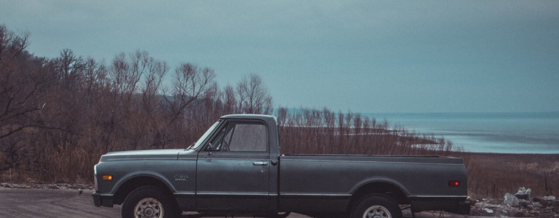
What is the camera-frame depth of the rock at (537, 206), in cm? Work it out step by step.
Edge pixels: (527, 206), (545, 207)
Physical size across the line of sight ≈ 39.5 cm
Size in pixels = √((545 - 527)² + (207 - 206)²) = 18 px
Focal length ≈ 550 px
Distance from the camera = focal length · physical size / size in pixels = 550 · 39.5 / 18 = 1206.9 cm
